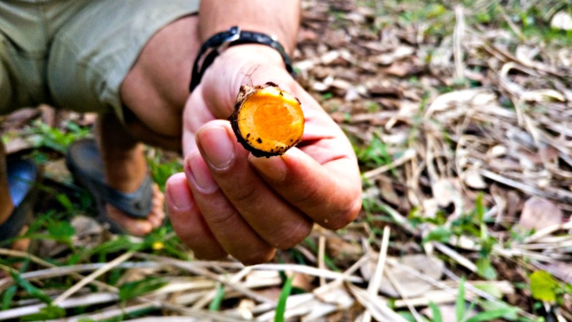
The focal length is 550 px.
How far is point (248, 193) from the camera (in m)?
0.294
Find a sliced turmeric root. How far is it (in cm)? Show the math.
Pixel: (267, 119)
Opposite edges: (240, 86), (291, 146)
Size in pixels = sqrt((291 - 240)**2 + (146 - 86)**2) = 79 px
Real size ~ 3.8 cm
Depth = focal length * real size / size in pixels = 550 * 3.8 / 79 = 26.5 cm
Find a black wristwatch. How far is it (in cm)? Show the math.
Pixel: (229, 42)
Opposite edges: (194, 60), (275, 39)
Size in pixels = sqrt((275 - 194)**2 + (60 - 39)**2) = 84 px
Real size ~ 5.9 cm
Depth = focal length * real size / size in pixels = 550 * 5.9 / 84 = 38.6 cm
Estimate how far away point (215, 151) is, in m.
0.279
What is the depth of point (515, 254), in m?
0.424
